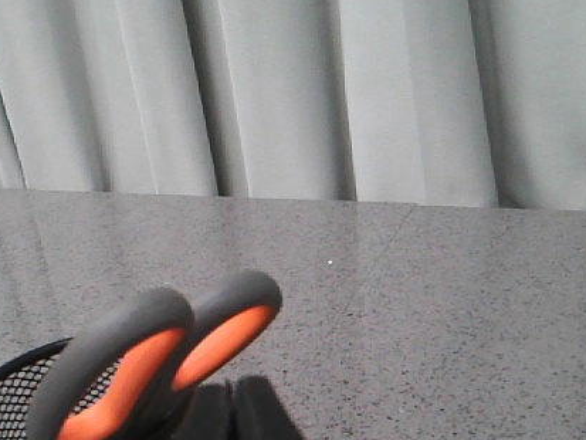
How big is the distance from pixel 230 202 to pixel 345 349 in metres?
0.323

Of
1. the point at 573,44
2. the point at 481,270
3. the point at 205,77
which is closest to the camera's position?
the point at 481,270

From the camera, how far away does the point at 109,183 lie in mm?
818

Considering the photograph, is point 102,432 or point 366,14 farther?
point 366,14

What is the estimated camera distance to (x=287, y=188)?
0.719 meters

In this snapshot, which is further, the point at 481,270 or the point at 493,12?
the point at 493,12

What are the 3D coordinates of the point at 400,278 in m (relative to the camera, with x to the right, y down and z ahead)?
(0.079, 0.044, 0.522)

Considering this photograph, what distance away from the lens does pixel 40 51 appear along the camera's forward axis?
0.752 metres

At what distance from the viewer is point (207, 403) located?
0.330ft

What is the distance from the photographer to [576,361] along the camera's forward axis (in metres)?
0.404

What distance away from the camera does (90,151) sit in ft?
2.624

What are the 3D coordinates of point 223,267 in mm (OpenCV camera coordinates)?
(-58, 40, 574)

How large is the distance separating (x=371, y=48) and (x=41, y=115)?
0.393 metres

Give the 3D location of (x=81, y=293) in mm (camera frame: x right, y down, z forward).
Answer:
(-172, 60, 554)

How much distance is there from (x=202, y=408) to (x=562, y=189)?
0.614m

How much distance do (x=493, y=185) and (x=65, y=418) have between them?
21.91 inches

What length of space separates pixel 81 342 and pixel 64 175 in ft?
2.333

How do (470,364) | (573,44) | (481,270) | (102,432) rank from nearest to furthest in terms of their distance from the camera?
(102,432), (470,364), (481,270), (573,44)

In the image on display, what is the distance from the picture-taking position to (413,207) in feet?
2.138

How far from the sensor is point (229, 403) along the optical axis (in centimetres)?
10.1

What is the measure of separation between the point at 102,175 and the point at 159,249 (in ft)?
0.762

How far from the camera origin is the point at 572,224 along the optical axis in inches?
22.84

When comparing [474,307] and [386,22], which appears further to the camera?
[386,22]
